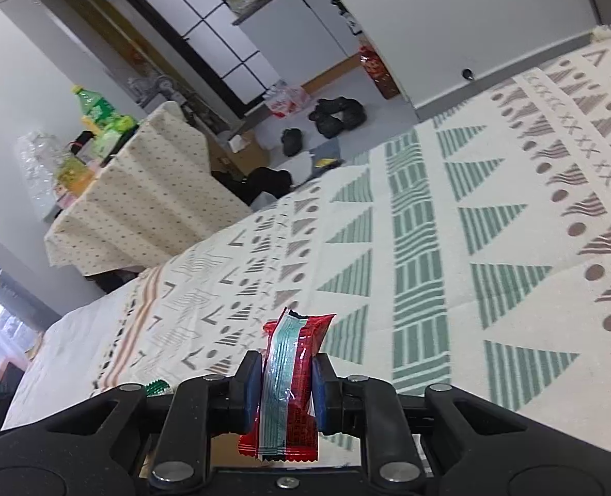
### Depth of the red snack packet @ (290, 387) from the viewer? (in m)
0.12 metres

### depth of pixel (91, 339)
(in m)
0.82 metres

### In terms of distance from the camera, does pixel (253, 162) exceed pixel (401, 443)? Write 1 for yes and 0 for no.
1

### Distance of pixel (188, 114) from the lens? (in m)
2.81 metres

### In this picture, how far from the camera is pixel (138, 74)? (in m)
2.84 metres

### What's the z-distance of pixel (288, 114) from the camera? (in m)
2.45 metres

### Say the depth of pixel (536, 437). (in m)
0.06 metres

